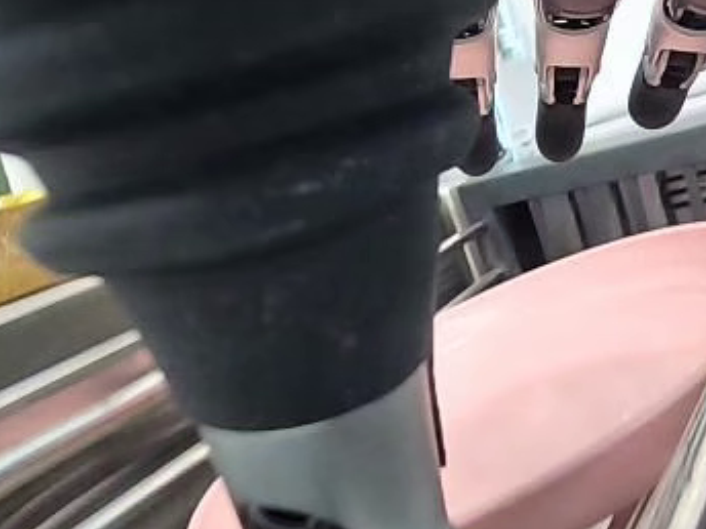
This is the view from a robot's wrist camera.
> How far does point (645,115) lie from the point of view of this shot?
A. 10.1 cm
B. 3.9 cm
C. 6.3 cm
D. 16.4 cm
D.
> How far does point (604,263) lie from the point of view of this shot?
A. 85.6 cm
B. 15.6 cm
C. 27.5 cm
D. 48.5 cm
C.
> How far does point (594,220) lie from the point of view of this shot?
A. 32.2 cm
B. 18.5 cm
A.
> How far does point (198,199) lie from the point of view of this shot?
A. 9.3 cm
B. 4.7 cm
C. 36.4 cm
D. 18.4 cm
B.
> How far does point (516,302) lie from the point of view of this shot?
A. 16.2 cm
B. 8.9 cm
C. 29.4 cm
C.
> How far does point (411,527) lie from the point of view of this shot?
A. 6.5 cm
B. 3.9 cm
A.
